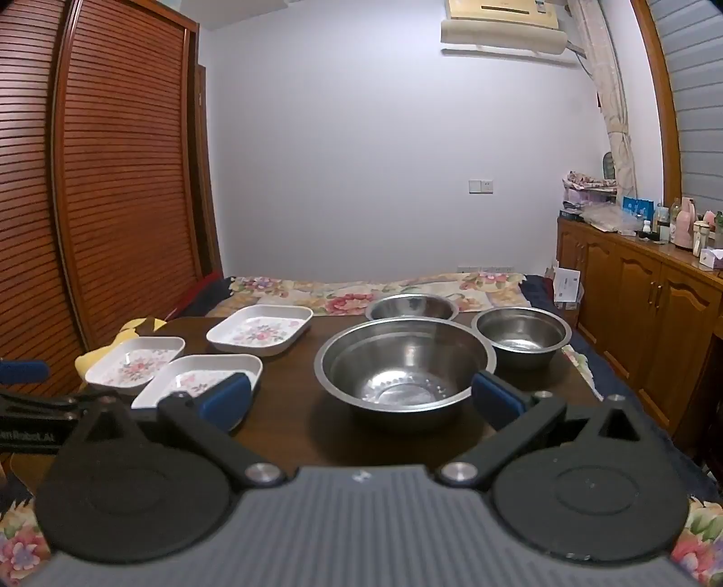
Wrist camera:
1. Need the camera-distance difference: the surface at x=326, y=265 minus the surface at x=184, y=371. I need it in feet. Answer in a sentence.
From the viewpoint, the surface at x=326, y=265 is farther than the surface at x=184, y=371 by approximately 6.6 feet.
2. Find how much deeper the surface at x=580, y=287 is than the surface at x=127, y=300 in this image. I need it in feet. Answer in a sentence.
The range offset of the surface at x=580, y=287 beyond the surface at x=127, y=300 is 2.6 feet.
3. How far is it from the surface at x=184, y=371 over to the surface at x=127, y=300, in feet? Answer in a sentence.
From the surface at x=184, y=371 to the surface at x=127, y=300 it is 2.7 feet.
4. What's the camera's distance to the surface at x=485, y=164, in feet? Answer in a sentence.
The camera is separated from the surface at x=485, y=164 by 6.7 feet.
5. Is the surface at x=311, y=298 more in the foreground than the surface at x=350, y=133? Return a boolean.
true
